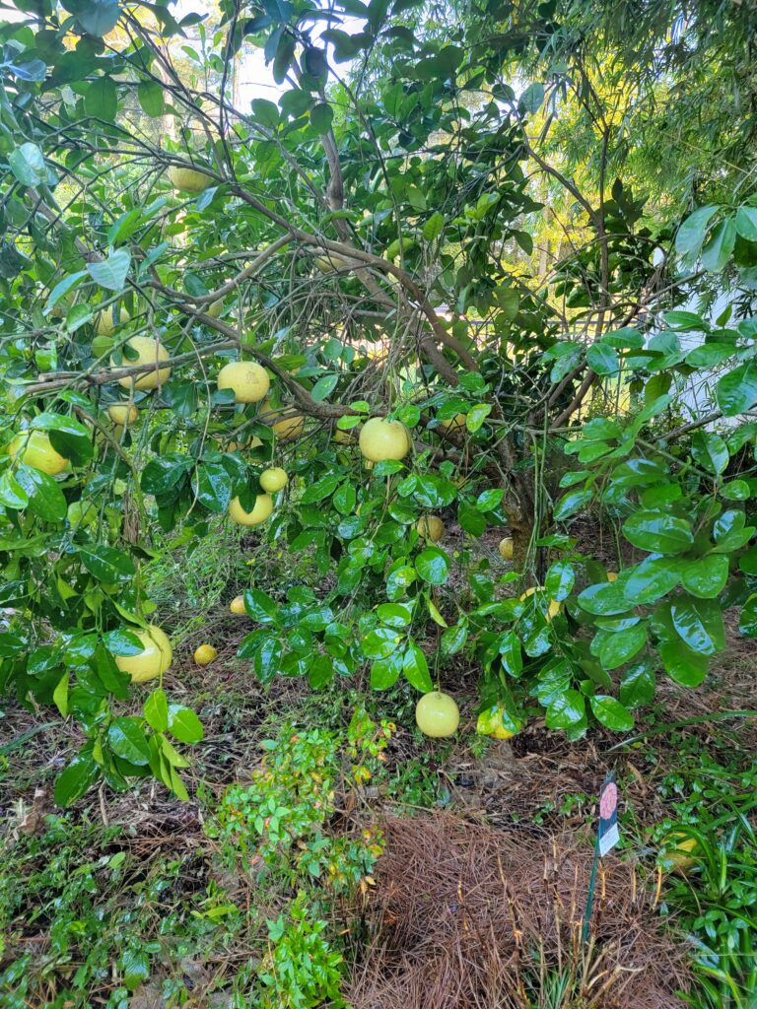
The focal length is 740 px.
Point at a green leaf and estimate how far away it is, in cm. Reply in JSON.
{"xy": [658, 532], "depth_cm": 131.2}
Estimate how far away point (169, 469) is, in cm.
171.5
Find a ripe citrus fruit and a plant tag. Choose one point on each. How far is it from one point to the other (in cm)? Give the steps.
Ripe citrus fruit: at (37, 452), depth: about 133.2 cm
Plant tag: at (607, 816), depth: about 177.6 cm
Difference across the image: about 143.5 cm
Depth difference = 177.6 - 133.2 = 44.4 cm
Total distance = sqrt(difference across the image^2 + depth difference^2) = sqrt(143.5^2 + 44.4^2) = 150.2 cm
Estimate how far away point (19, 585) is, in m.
1.58
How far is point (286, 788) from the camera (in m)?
2.28
